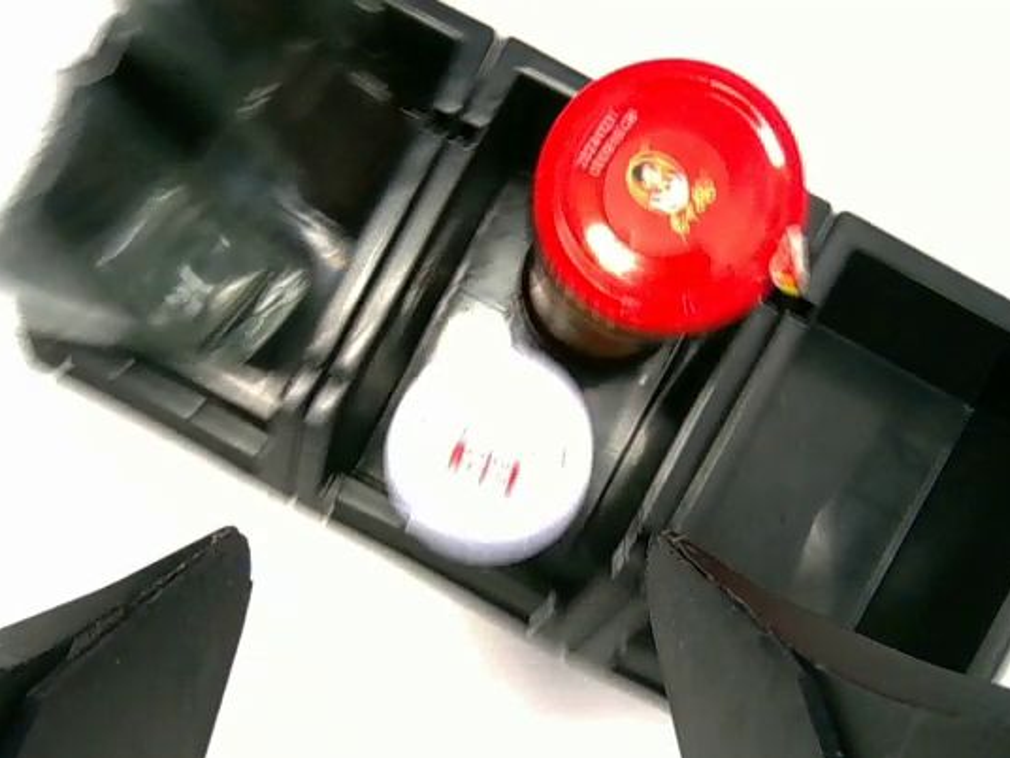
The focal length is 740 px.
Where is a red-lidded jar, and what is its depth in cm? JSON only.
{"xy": [669, 183], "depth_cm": 17.3}
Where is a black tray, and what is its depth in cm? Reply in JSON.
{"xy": [430, 48], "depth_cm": 23.6}
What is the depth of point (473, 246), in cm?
30.9
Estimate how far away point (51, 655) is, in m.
0.083
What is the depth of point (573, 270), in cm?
17.6
